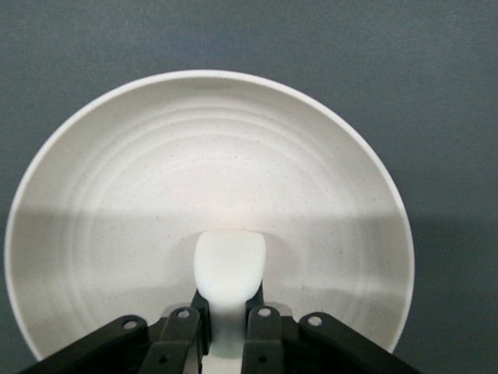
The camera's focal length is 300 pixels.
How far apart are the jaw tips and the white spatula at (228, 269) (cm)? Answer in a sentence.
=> The gap between the jaw tips and the white spatula at (228, 269) is about 4.0 cm.
